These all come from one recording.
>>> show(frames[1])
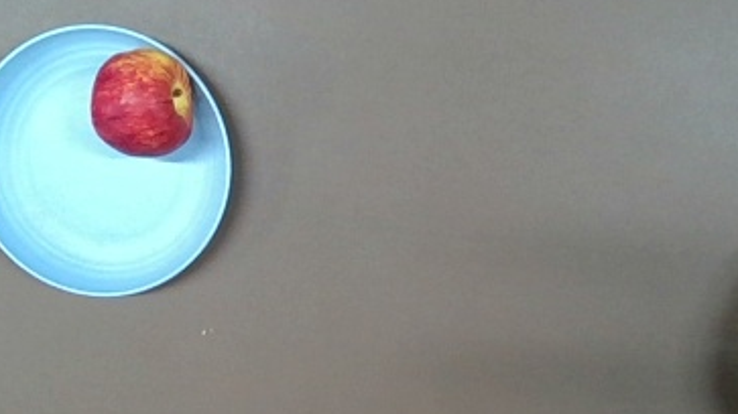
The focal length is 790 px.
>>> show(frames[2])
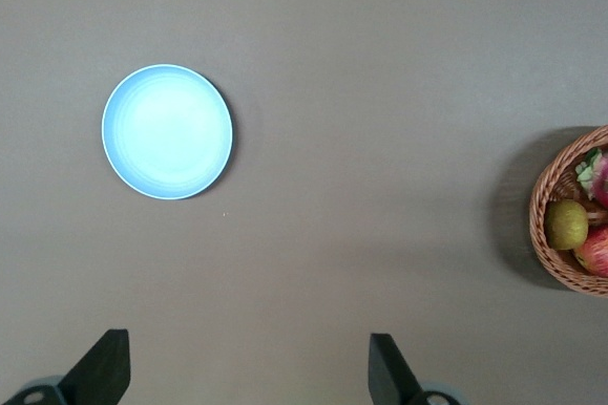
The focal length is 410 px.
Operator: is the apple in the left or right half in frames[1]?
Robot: left
